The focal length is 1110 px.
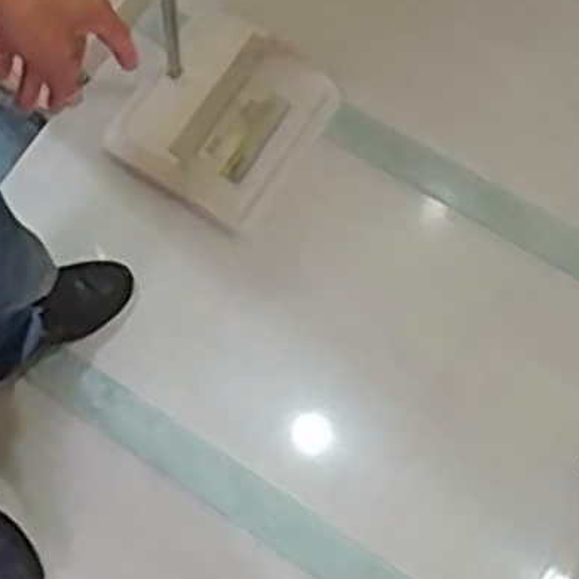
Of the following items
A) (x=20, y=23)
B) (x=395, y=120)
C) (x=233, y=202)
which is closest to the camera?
(x=20, y=23)

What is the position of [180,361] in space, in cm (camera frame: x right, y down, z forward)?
(-14.5, 9.4, 148.9)

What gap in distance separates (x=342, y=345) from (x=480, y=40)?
0.52 m

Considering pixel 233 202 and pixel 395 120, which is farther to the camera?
pixel 395 120

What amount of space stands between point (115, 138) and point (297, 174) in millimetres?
260

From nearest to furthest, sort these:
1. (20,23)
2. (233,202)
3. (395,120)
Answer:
(20,23) < (233,202) < (395,120)

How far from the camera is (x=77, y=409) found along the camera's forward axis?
142.7 centimetres

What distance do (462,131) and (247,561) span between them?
2.278ft

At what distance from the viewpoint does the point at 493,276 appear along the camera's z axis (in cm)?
151.3

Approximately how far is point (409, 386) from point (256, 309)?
22.4cm

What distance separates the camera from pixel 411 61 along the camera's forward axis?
1.70m

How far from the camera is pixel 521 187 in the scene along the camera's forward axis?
1621 millimetres

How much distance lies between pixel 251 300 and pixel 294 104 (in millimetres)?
281

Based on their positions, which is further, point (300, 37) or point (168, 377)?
point (300, 37)

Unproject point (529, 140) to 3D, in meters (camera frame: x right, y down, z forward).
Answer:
(0.346, -0.217, 1.635)

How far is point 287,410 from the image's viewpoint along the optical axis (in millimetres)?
1490

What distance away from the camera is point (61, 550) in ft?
4.54

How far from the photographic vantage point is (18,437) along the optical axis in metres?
1.41

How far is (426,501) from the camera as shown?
4.791 ft

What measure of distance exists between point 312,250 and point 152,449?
34.7 cm

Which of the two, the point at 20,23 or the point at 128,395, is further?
the point at 128,395

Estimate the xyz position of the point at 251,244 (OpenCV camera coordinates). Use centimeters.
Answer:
(-5.2, -6.3, 154.4)

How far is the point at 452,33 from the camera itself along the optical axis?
1.69 meters
